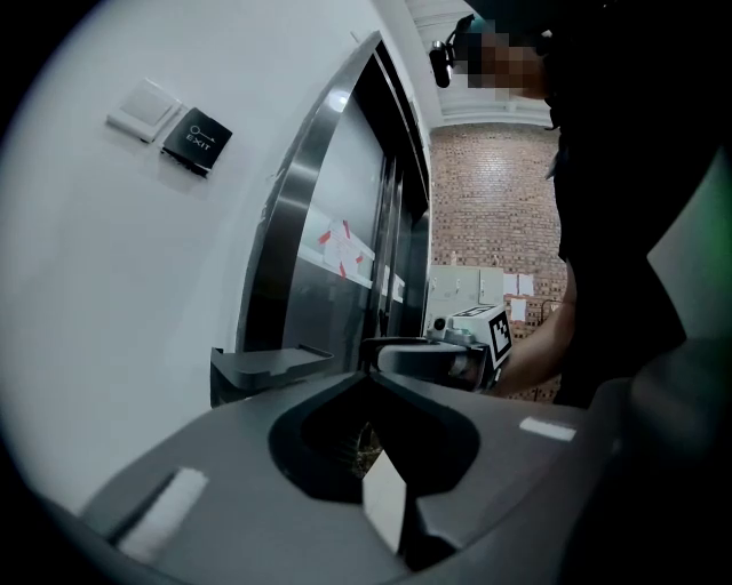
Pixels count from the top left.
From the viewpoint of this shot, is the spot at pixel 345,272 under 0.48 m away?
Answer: No
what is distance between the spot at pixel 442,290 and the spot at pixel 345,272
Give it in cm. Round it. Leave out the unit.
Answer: 178
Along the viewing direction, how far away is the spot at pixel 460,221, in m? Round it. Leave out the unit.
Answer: 2.42
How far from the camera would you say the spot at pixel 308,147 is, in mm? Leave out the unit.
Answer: 302
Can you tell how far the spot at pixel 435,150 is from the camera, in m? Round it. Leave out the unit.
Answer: 2.84
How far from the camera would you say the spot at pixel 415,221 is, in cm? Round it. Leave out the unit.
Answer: 221
